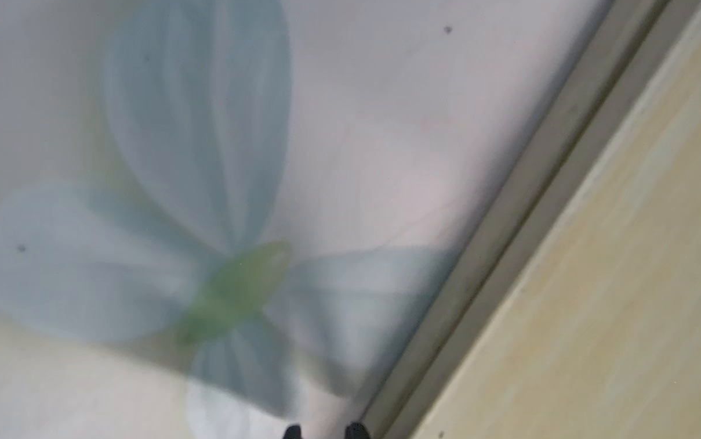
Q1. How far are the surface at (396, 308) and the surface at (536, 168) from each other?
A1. Roughly 4.8cm in a straight line.

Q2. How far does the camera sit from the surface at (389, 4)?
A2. 8.2cm from the camera.

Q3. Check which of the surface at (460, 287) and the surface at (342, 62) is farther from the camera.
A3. The surface at (460, 287) is further.

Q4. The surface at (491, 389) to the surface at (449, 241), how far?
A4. Best guess: 4.6cm.

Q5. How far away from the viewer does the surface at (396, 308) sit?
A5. Close to 10.2cm.

